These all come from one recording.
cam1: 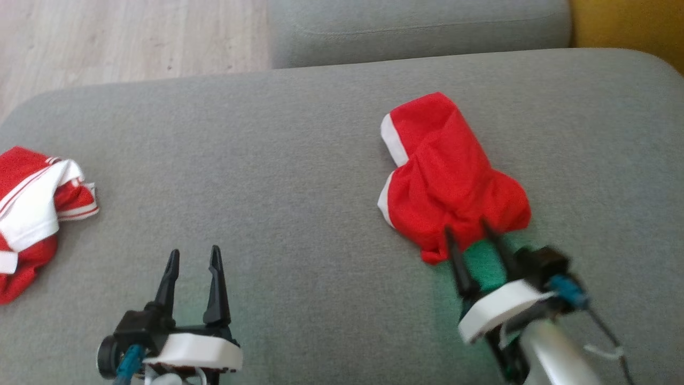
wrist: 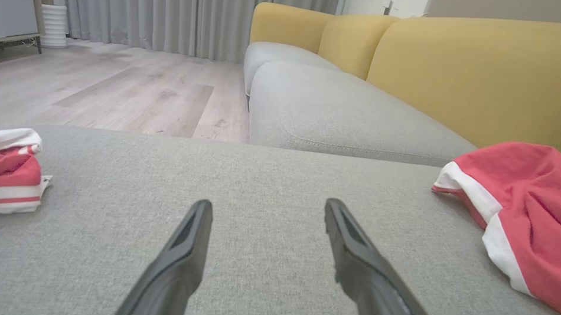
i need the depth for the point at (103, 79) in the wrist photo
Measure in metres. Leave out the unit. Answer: 1.93
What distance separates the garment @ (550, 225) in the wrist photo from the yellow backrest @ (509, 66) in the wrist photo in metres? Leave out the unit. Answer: 0.72
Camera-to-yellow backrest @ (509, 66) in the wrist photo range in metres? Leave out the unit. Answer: 0.78
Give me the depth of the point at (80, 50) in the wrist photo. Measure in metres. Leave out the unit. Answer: 2.68
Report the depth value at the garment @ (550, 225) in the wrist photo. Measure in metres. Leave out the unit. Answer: 0.24
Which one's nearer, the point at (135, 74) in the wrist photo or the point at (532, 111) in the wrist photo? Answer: point at (532, 111) in the wrist photo
